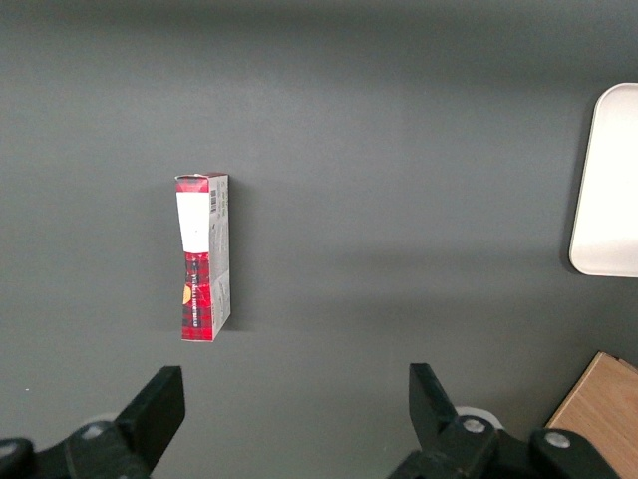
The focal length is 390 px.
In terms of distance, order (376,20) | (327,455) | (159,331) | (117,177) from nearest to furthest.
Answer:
(376,20) < (117,177) < (159,331) < (327,455)

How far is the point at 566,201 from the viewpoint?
52.6cm

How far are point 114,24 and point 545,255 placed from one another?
0.645 metres

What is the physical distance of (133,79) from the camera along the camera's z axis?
19.29 inches

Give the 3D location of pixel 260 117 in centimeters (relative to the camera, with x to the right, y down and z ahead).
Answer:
(-7.9, -16.5, 50.1)

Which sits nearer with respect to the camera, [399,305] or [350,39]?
[350,39]

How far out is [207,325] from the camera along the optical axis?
46.1 centimetres

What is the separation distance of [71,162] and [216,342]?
315 mm

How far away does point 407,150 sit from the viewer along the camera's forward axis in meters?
0.510

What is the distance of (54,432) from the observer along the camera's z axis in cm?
61.9

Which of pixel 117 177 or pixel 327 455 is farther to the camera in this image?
pixel 327 455

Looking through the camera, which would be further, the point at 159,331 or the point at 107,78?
the point at 159,331

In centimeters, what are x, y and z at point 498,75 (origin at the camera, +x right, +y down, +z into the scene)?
(22.6, -21.6, 49.1)

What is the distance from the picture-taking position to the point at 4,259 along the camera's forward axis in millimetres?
491

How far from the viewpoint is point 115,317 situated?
1.821ft

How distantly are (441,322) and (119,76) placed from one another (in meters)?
0.546

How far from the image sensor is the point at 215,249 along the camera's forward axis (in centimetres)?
47.0

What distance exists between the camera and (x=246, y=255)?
540 mm

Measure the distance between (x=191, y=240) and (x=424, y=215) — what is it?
30.3 cm

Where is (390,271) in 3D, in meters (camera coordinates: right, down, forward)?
(0.096, 0.038, 0.544)

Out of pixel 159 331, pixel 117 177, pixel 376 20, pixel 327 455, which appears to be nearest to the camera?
pixel 376 20

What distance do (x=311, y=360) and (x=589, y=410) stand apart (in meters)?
0.397

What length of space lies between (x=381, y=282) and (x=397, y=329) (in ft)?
0.249
